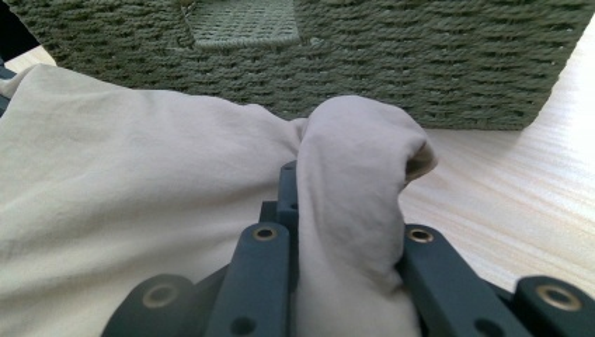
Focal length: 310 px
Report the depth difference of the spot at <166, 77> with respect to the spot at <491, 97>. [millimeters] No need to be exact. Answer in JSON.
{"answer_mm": 55}
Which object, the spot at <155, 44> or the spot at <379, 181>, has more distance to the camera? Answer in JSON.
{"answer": "spot at <155, 44>"}
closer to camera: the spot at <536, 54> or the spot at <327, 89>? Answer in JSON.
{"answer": "spot at <536, 54>"}
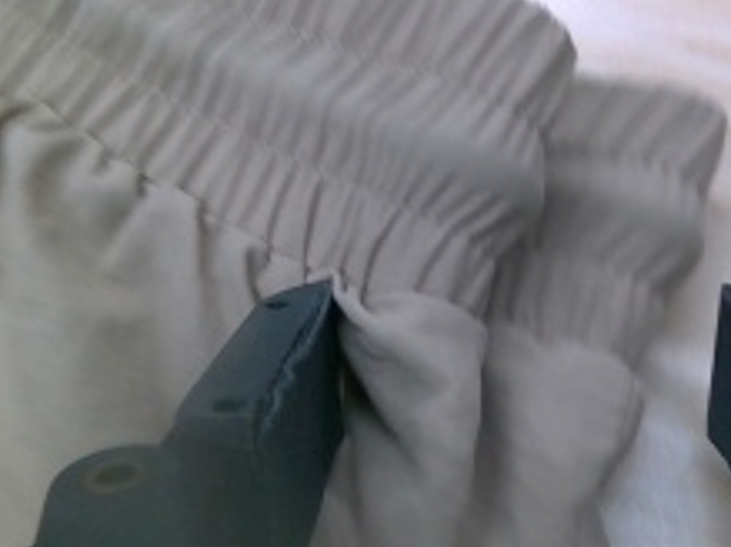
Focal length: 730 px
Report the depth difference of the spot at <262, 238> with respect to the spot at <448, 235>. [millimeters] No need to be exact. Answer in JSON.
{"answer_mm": 23}
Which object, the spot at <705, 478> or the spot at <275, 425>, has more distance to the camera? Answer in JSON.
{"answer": "spot at <705, 478>"}
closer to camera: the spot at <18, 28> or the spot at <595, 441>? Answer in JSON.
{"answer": "spot at <595, 441>"}
